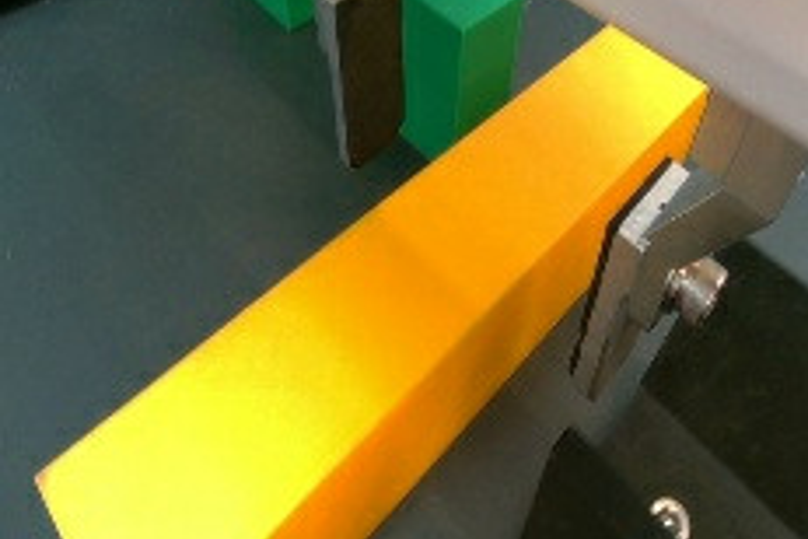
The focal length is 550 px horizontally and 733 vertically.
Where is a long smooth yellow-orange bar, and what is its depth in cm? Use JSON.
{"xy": [197, 523], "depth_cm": 9.9}
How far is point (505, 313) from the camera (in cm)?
13.5
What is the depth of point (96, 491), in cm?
10.1
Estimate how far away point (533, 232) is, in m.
0.139
